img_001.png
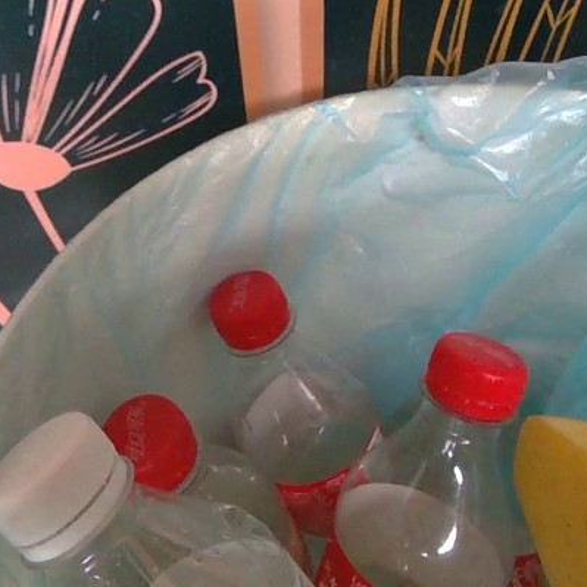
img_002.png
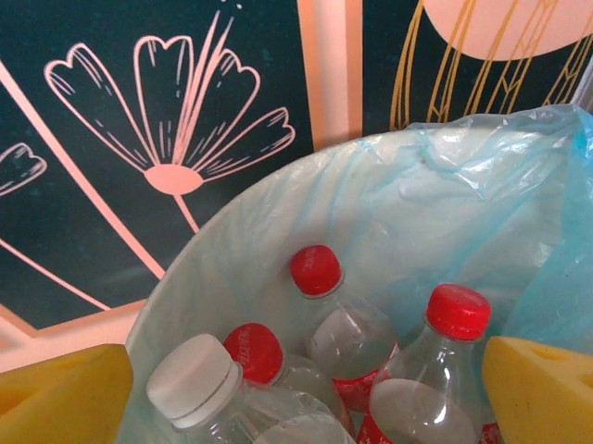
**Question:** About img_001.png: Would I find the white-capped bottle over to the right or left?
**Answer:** left

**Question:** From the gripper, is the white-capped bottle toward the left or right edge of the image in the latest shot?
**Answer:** left

